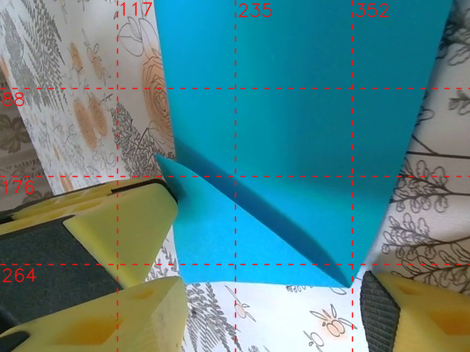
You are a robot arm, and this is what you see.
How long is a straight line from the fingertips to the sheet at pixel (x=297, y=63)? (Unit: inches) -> approx. 2.4 inches
